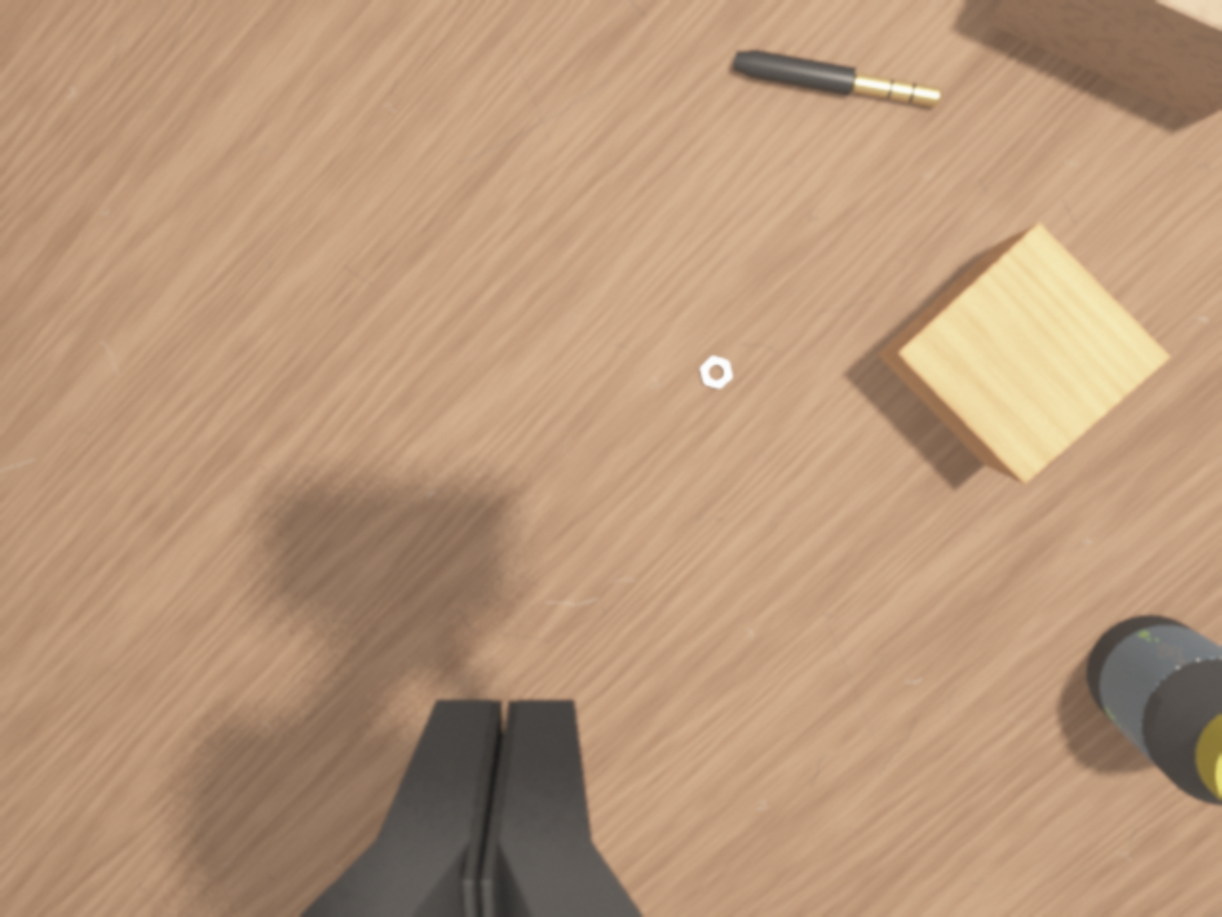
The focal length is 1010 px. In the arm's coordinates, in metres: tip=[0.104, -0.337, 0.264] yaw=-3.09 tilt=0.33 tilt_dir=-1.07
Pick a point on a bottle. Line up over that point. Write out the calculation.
Bottle: pixel (1163, 698)
Going straight down, the gripper lands at: (690, 470)
Gap right in the image ≈ 0.145 m
Gap up in the image ≈ -0.059 m
Image right, in the arm's axes = (cos(yaw), sin(yaw)) = (cos(-3.09), sin(-3.09)) = (-0.999, -0.052)
Image up, in the arm's axes = (-sin(yaw), cos(yaw)) = (0.052, -0.999)
Move = gap right × image right + gap up × image up = 0.145 × (-0.999, -0.052) + (-0.059) × (0.052, -0.999) = (-0.148, 0.051) m
Target = tip + move = (0.104, -0.337) + (-0.148, 0.051) = (-0.044, -0.286) m
Distance to move = √((-0.148)² + 0.051²) = 0.157 m
Lined up already (within 0.02 m)? 0.157 ≥ 0.02, so no
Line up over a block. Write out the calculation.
Block: pixel (1022, 354)
Going straight down, the gripper lands at: (690, 470)
Gap right in the image ≈ 0.102 m
Gap up in the image ≈ 0.043 m
Image right, in the arm's axes = (cos(yaw), sin(yaw)) = (cos(-3.09), sin(-3.09)) = (-0.999, -0.052)
Image up, in the arm's axes = (-sin(yaw), cos(yaw)) = (0.052, -0.999)
Move = gap right × image right + gap up × image up = 0.102 × (-0.999, -0.052) + 0.043 × (0.052, -0.999) = (-0.100, -0.048) m
Target = tip + move = (0.104, -0.337) + (-0.100, -0.048) = (0.004, -0.385) m
Distance to move = √((-0.100)² + (-0.048)²) = 0.111 m
Lined up already (within 0.02 m)? 0.111 ≥ 0.02, so no
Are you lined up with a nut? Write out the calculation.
Nut: pixel (726, 377)
Going straight down, the gripper lands at: (690, 470)
Gap right in the image ≈ 0.013 m
Gap up in the image ≈ 0.035 m
Image right, in the arm's axes = (cos(yaw), sin(yaw)) = (cos(-3.09), sin(-3.09)) = (-0.999, -0.052)
Image up, in the arm's axes = (-sin(yaw), cos(yaw)) = (0.052, -0.999)
Move = gap right × image right + gap up × image up = 0.013 × (-0.999, -0.052) + 0.035 × (0.052, -0.999) = (-0.011, -0.036) m
Target = tip + move = (0.104, -0.337) + (-0.011, -0.036) = (0.093, -0.373) m
Distance to move = √((-0.011)² + (-0.036)²) = 0.038 m
Lined up (within 0.02 m)? 0.038 ≥ 0.02, so no
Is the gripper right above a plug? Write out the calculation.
Plug: pixel (829, 77)
Going straight down, the gripper lands at: (690, 470)
Gap right in the image ≈ 0.047 m
Gap up in the image ≈ 0.138 m
Image right, in the arm's axes = (cos(yaw), sin(yaw)) = (cos(-3.09), sin(-3.09)) = (-0.999, -0.052)
Image up, in the arm's axes = (-sin(yaw), cos(yaw)) = (0.052, -0.999)
Move = gap right × image right + gap up × image up = 0.047 × (-0.999, -0.052) + 0.138 × (0.052, -0.999) = (-0.040, -0.140) m
Target = tip + move = (0.104, -0.337) + (-0.040, -0.140) = (0.064, -0.477) m
Distance to move = √((-0.040)² + (-0.140)²) = 0.146 m
Lined up (within 0.02 m)? 0.146 ≥ 0.02, so no
